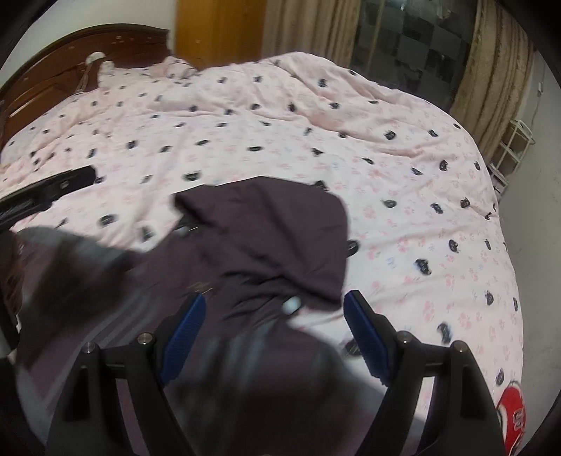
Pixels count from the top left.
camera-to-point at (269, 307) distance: 0.191 meters
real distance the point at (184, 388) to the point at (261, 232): 0.177 meters
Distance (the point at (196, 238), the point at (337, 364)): 0.191 meters
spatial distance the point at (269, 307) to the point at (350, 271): 0.117 meters
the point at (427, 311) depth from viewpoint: 0.218 meters
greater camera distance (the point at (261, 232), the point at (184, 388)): The point at (261, 232)
